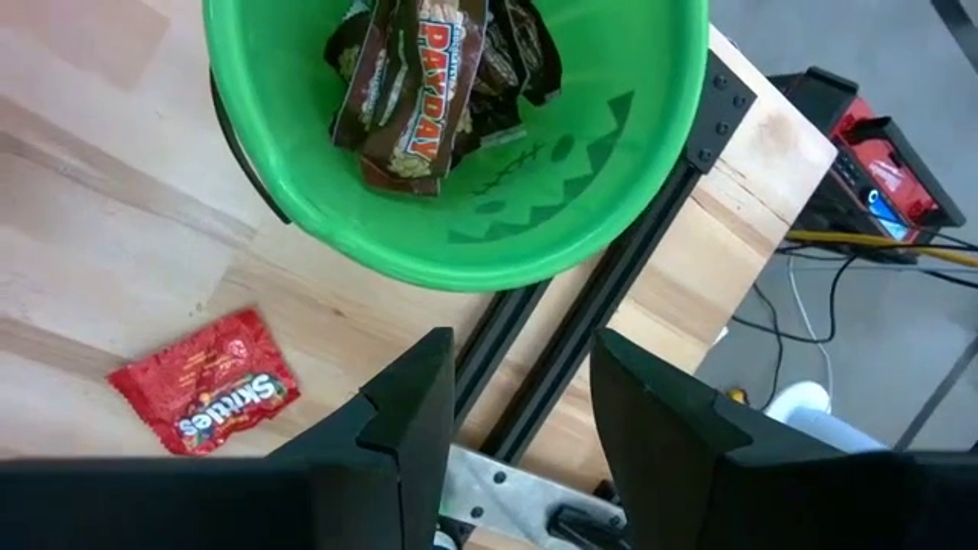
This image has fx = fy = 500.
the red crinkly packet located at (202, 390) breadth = 8.2 cm
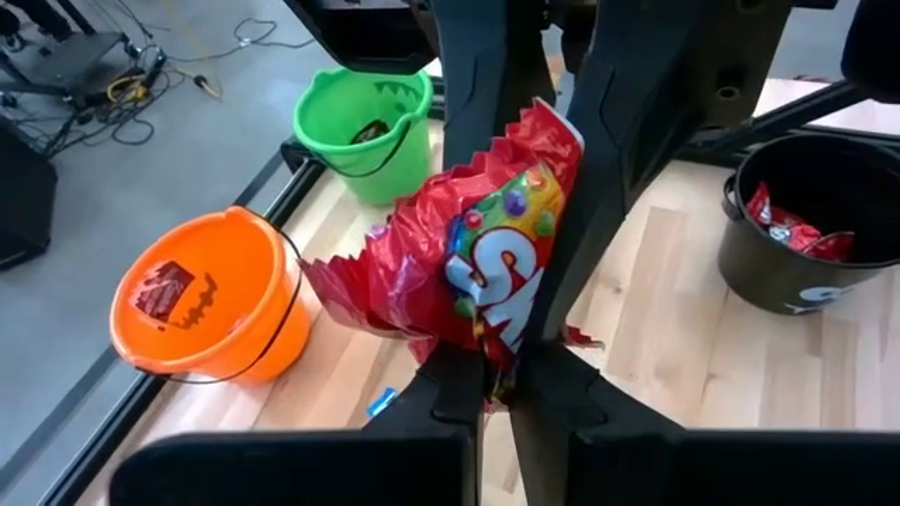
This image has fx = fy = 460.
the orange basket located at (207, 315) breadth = 17.0 cm
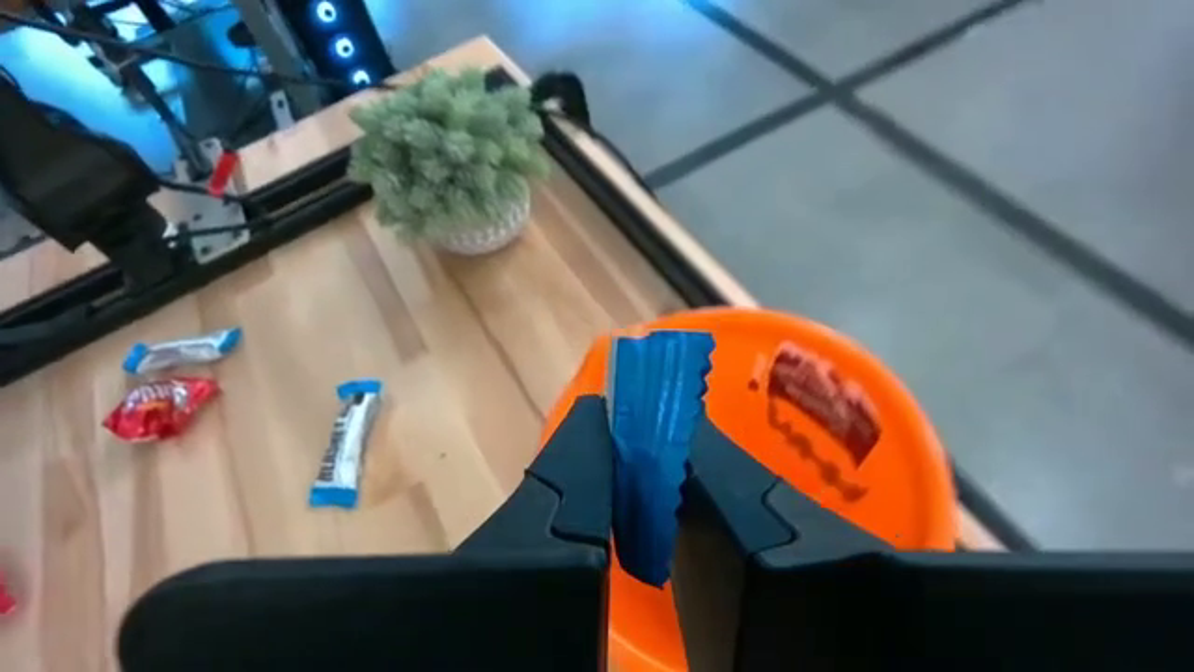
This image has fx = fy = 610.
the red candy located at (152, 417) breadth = 4.6 cm
